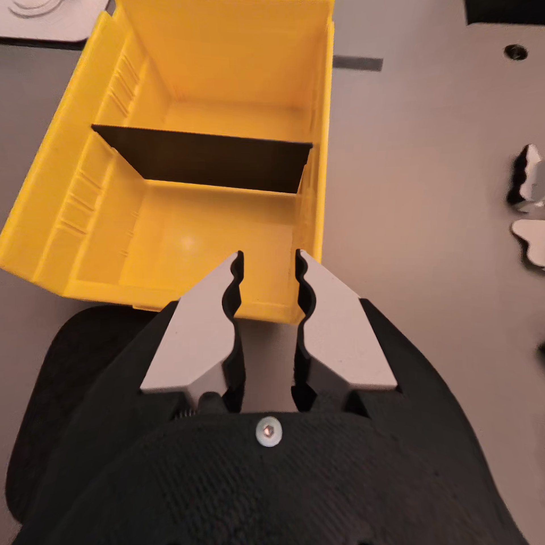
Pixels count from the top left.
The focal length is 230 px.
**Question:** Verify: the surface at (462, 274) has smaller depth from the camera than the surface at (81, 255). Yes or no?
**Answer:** no

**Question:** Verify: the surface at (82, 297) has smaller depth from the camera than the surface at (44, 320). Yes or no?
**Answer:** yes

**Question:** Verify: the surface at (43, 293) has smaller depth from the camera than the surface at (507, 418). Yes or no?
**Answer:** no

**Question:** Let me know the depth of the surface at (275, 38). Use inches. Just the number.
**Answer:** 9.3

